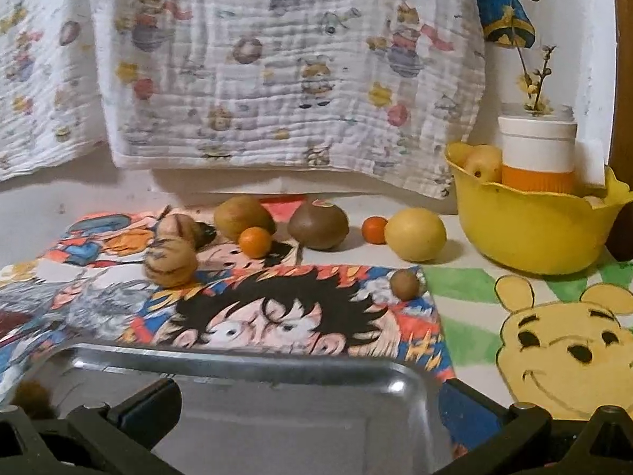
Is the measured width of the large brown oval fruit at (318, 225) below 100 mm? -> yes
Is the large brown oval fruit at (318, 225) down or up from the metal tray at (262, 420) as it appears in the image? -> up
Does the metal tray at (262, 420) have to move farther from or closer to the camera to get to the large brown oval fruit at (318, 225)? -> farther
